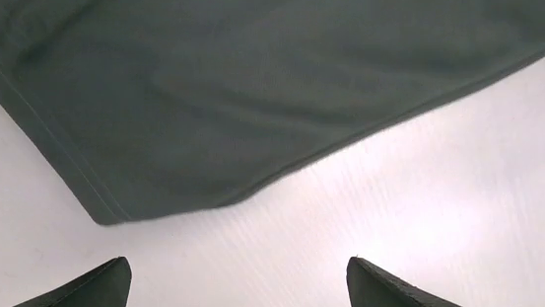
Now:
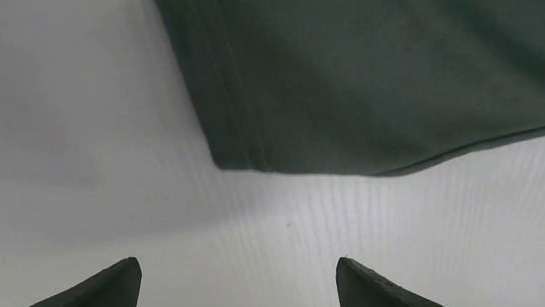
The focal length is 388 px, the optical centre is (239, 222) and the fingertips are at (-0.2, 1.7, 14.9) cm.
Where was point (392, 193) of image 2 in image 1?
[254, 217]
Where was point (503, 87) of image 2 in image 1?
[279, 129]
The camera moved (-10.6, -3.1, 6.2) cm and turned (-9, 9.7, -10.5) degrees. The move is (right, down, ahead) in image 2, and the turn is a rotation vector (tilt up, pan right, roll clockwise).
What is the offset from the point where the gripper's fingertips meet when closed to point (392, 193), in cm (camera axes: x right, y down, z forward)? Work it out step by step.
Match in image 1: (254, 217)
Lens distortion: small
Without the rotation = (254, 217) rotated by (9, -9.7, 10.5) degrees = (194, 152)
Parallax in x = 194 - 392 = -198 px
Pixels from centre = 194 - 239 = -45 px
Depth = (focal length * move right - pixels from centre * move ahead) / parallax = (388 * (-10.6) - (-45) * 6.2) / (-198) = (-4112.8 - (-279)) / (-198) = -3833.8 / (-198) = 19.4 cm
Right of the camera = (x - centre x) * depth / focal length = (392 - 239) * 19.4 / 388 = 7.6 cm
Down from the camera = (y - centre y) * depth / focal length = (193 - 222) * 19.4 / 388 = -1.4 cm
From the fingertips = (right, down, depth) - fingertips = (7.6, -1.4, 19.4) - (-0.2, 1.7, 14.9) = (7.8, -3.1, 4.5) cm
Would the fingertips close on that exact spot? no
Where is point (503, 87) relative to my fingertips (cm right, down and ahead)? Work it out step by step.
Match in image 1: (279, 129)
Lens distortion: small
Without the rotation = (279, 129) rotated by (9, -9.7, 10.5) degrees = (236, 66)
Parallax in x = 236 - 503 = -267 px
Pixels from centre = 236 - 239 = -3 px
Depth = (focal length * move right - pixels from centre * move ahead) / parallax = (388 * (-10.6) - (-3) * 6.2) / (-267) = (-4112.8 - (-18.6)) / (-267) = -4094.2 / (-267) = 15.3 cm
Right of the camera = (x - centre x) * depth / focal length = (503 - 239) * 15.3 / 388 = 10.4 cm
Down from the camera = (y - centre y) * depth / focal length = (87 - 222) * 15.3 / 388 = -5.3 cm
From the fingertips = (right, down, depth) - fingertips = (10.4, -5.3, 15.3) - (-0.2, 1.7, 14.9) = (10.6, -7.0, 0.4) cm
Would the fingertips close on that exact spot? no
